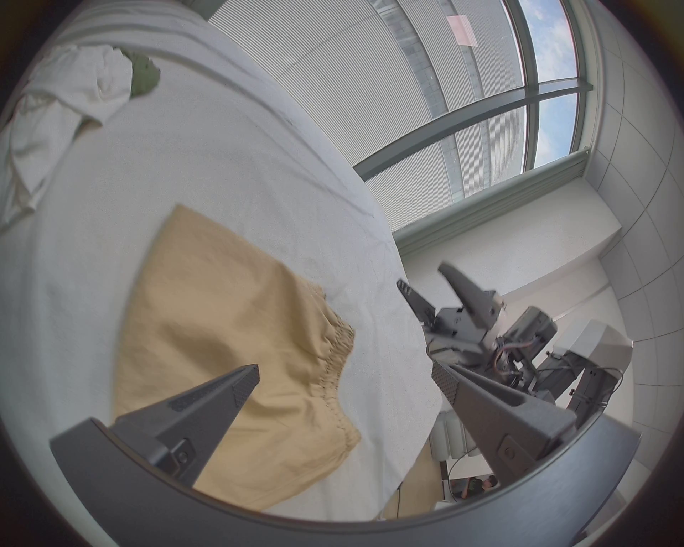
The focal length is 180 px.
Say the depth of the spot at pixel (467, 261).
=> Maybe 1.601 m.
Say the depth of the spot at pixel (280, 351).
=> Maybe 0.166 m.
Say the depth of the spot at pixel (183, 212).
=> Maybe 0.115 m.
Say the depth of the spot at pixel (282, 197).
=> Maybe 0.310 m.
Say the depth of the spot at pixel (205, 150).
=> Maybe 0.187 m.
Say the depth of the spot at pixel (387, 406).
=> Maybe 0.331 m.
